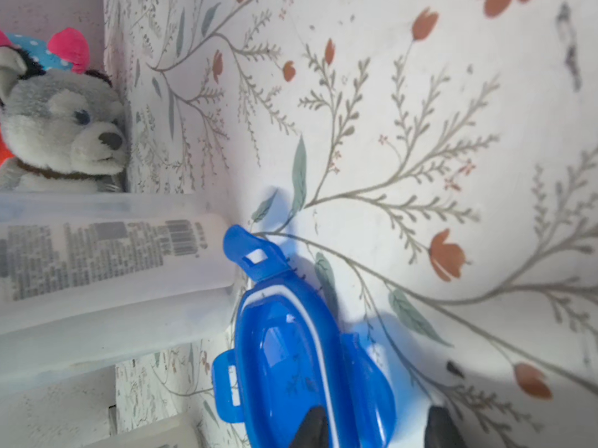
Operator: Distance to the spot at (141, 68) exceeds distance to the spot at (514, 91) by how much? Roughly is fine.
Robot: 318 millimeters
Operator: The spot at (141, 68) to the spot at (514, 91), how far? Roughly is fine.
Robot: 387 millimeters
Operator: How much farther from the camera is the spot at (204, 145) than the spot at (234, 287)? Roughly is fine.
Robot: 40 millimeters
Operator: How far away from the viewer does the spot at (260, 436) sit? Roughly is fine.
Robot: 174 millimeters
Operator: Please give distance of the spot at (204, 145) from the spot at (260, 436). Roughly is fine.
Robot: 156 millimeters
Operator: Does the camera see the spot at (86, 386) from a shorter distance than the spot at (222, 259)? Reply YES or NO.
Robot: NO
